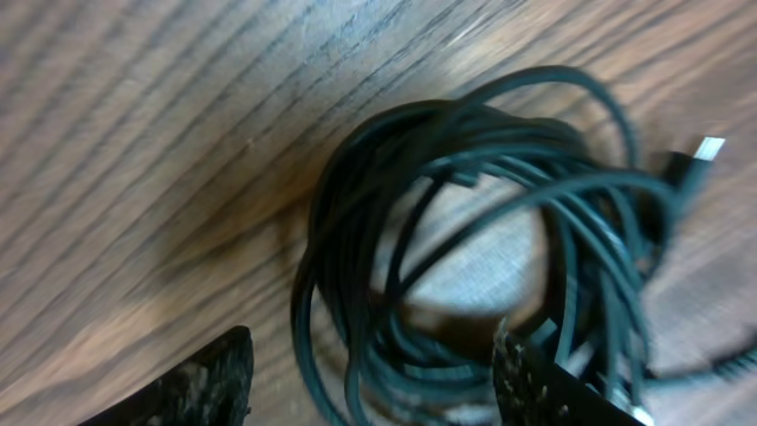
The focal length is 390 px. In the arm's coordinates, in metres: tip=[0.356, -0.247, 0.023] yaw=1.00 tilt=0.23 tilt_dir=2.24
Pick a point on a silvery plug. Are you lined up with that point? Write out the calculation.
Silvery plug: at (706, 150)
Going straight down, the gripper lands at: (372, 317)
Offset right in the image ~ 0.108 m
Offset up in the image ~ 0.046 m
Image right, in the arm's axes = (cos(yaw), sin(yaw)) = (cos(1.00), sin(1.00)) = (0.540, 0.841)
Image up, in the arm's axes = (-sin(yaw), cos(yaw)) = (-0.841, 0.540)
Move = offset right * image right + offset up * image up = 0.108 * (0.540, 0.841) + 0.046 * (-0.841, 0.540) = (0.020, 0.116) m
Target = tip + move = (0.356, -0.247) + (0.020, 0.116) = (0.376, -0.131) m
Length of the move = sqrt(0.020**2 + 0.116**2) = 0.118 m
Lined up (within 0.02 m)? 0.118 >= 0.02, so no
